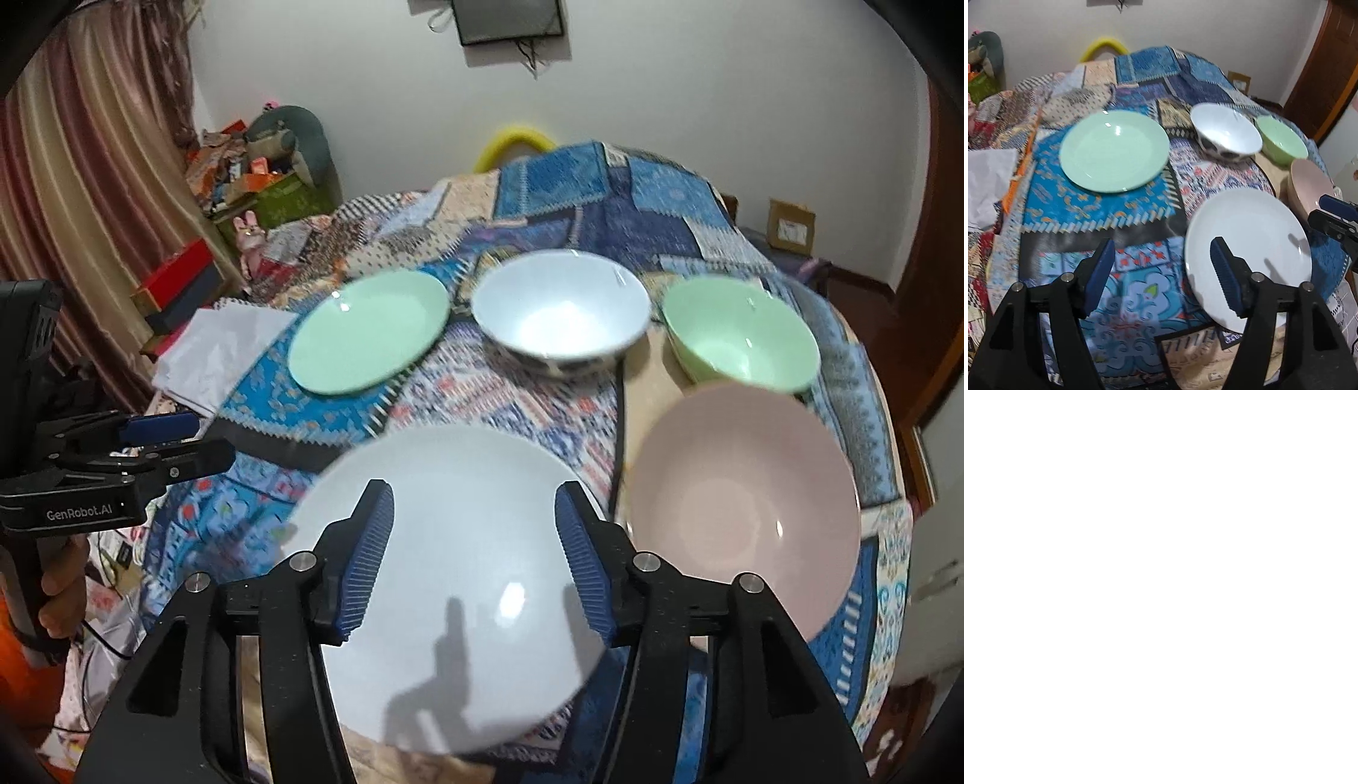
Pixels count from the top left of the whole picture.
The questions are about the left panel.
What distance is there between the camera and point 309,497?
0.223 meters

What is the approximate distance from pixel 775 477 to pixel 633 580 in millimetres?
189

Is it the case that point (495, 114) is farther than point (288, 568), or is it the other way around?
point (495, 114)

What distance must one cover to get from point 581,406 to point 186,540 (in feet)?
1.171

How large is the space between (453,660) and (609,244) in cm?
50.9

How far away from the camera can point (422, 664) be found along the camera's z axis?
0.523ft

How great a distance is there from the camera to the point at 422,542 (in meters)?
0.210

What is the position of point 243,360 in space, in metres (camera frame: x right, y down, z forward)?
(-0.481, -0.086, 0.674)

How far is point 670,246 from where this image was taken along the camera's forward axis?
44.4 centimetres

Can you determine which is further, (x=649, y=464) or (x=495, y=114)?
(x=495, y=114)

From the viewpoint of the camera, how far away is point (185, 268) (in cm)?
83.2

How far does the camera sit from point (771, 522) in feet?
0.550

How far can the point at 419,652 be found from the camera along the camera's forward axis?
0.166 m

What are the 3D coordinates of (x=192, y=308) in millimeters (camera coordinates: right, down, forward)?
(-854, -281, 879)

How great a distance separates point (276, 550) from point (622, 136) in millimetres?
1642

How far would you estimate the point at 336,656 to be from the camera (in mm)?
165

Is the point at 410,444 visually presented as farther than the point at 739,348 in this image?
No
